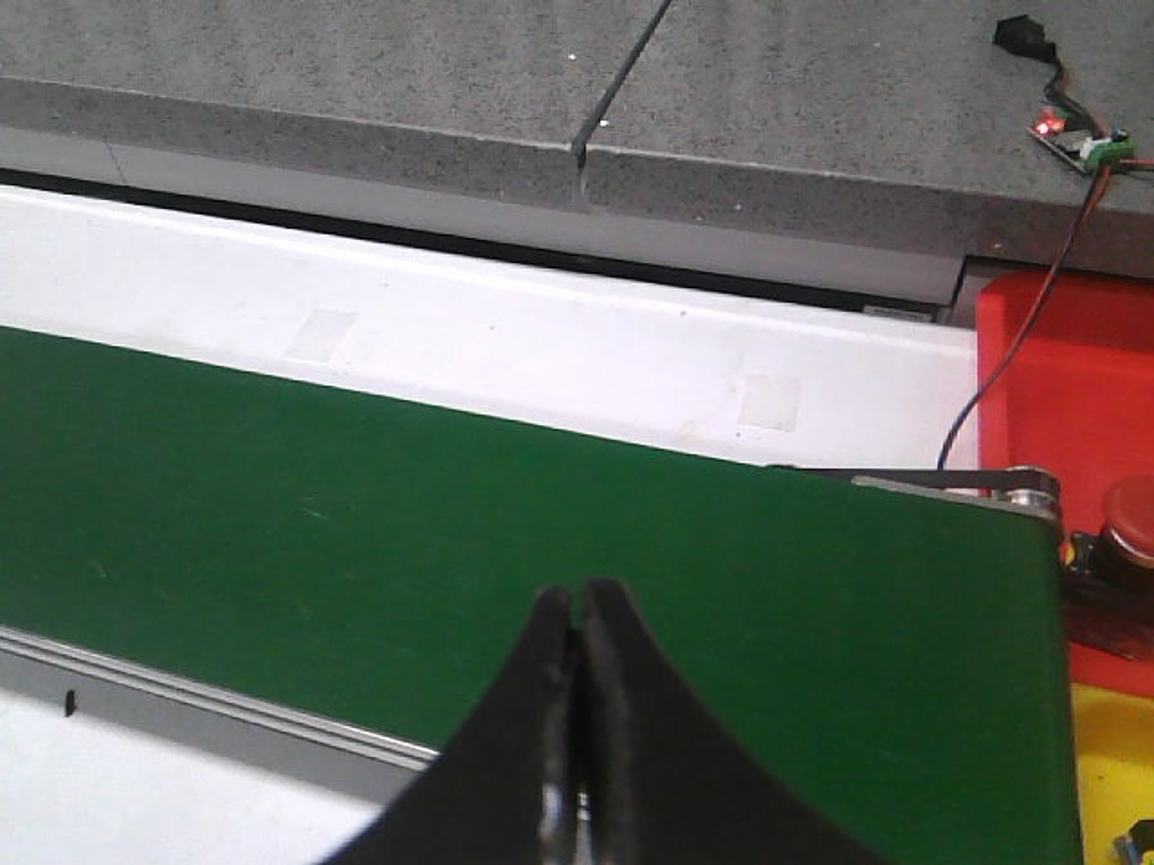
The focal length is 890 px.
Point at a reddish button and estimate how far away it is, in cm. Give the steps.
Location: (1127, 503)
Edges: (1128, 478), (1128, 557)
Size in pixels = 557 - 478 = 79 px
Actual size ~ 3.1 cm
Depth = focal length * actual size / size in pixels = 890 * 3.1 / 79 = 34.9 cm
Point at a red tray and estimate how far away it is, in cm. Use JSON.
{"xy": [1068, 409], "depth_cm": 47.1}
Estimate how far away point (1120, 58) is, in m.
0.552
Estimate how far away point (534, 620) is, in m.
0.101
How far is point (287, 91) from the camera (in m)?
0.573
